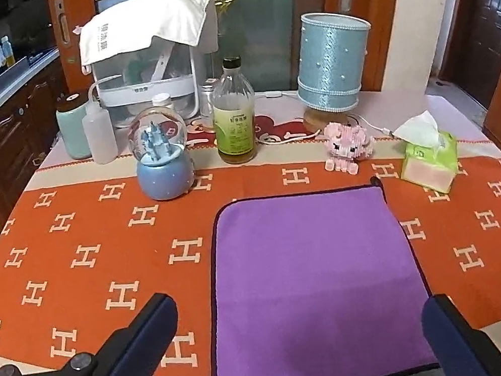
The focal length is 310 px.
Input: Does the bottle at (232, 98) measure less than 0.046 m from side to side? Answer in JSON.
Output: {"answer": false}
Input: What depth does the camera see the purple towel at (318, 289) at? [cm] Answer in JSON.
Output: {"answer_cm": 39}
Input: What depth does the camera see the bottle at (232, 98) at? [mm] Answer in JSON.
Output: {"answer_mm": 475}
